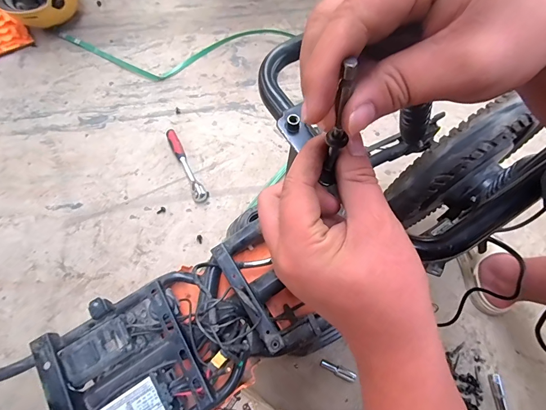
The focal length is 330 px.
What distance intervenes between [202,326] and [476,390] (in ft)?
2.071

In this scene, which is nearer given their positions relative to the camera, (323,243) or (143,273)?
(323,243)

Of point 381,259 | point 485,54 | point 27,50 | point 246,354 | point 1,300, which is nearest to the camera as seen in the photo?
point 485,54

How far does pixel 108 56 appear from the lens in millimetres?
1087

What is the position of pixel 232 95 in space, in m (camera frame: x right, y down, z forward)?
(-0.130, -0.349, 1.061)

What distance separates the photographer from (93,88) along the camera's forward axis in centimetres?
103.2

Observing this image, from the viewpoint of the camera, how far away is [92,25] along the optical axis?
115.3cm

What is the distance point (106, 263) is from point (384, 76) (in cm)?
83.5

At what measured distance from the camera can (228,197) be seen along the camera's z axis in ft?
2.972

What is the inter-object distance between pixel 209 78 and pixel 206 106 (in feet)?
0.381

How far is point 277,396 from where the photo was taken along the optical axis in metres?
0.705

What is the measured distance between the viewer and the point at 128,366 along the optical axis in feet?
1.686

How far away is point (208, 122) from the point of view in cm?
100.4

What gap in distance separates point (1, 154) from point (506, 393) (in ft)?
4.575

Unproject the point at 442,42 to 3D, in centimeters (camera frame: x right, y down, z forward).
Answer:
(7.3, -7.0, 14.3)

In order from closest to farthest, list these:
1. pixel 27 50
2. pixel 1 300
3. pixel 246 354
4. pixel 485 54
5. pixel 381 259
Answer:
pixel 485 54
pixel 381 259
pixel 246 354
pixel 1 300
pixel 27 50

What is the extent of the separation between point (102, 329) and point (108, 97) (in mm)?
774

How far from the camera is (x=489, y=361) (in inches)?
29.69

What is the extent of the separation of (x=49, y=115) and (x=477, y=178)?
1132 mm

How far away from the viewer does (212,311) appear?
1.651 feet

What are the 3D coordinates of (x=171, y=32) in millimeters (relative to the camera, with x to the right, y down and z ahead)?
(-355, -600, 1163)

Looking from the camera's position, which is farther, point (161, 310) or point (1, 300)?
point (1, 300)

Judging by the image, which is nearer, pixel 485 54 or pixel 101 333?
pixel 485 54
